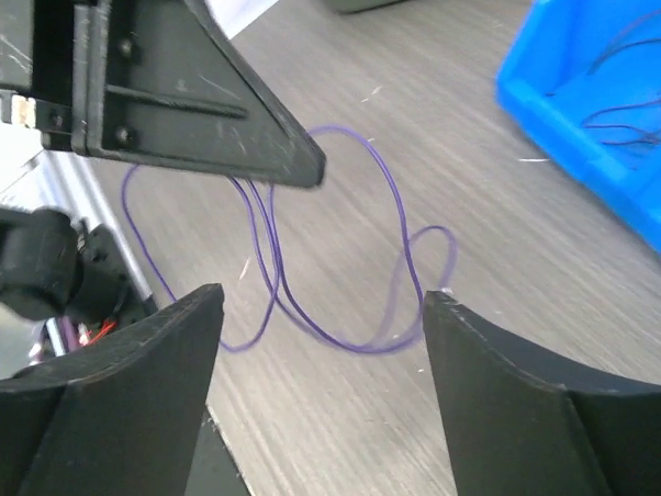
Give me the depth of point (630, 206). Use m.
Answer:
about 0.304 m
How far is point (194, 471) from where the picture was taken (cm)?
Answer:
about 37.0 cm
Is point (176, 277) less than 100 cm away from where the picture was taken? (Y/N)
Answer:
Y
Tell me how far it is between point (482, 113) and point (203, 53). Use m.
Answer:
about 0.337 m
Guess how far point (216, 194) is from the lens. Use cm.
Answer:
about 49.0 cm
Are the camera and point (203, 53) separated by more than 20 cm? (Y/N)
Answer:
N
